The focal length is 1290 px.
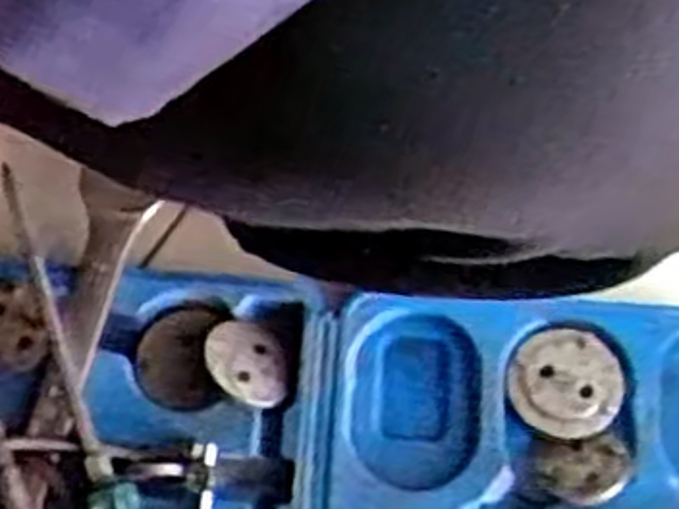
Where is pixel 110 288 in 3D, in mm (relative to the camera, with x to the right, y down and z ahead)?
(-101, 15, 570)

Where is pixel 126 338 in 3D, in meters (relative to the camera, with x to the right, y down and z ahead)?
(-0.095, 0.037, 0.580)

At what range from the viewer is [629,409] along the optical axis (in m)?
0.554

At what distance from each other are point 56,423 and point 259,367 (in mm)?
89

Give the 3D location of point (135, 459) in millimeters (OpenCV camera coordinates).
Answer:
(-85, 86, 544)

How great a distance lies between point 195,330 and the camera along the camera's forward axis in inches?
22.56

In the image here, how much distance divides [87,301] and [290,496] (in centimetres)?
12.2

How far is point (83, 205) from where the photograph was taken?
0.581m

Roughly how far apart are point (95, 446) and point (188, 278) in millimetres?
88

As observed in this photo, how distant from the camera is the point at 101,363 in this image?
568mm

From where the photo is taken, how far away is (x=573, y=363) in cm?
56.0

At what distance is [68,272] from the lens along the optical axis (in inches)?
22.48

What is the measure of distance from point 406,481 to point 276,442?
2.27 inches

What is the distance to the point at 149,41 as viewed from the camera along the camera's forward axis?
0.576 ft

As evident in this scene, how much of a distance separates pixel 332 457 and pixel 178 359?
0.080 m

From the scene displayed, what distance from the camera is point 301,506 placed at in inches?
21.43

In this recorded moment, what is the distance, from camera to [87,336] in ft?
1.846

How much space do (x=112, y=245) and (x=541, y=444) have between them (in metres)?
0.207
